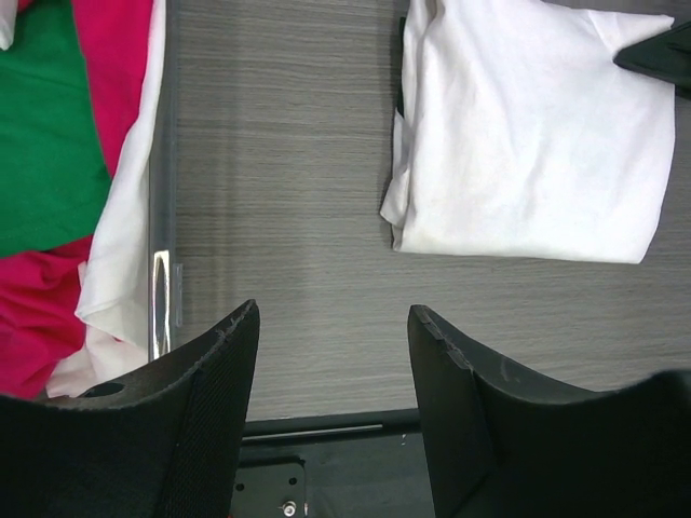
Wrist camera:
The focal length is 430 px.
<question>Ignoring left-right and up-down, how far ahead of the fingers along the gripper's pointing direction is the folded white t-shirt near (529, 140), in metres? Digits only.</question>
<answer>0.197</answer>
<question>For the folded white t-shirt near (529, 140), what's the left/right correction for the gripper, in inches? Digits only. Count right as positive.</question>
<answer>5.8</answer>
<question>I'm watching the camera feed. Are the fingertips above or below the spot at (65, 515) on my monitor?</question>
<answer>above</answer>
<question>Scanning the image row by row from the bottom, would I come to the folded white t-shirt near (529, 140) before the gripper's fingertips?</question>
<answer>no</answer>
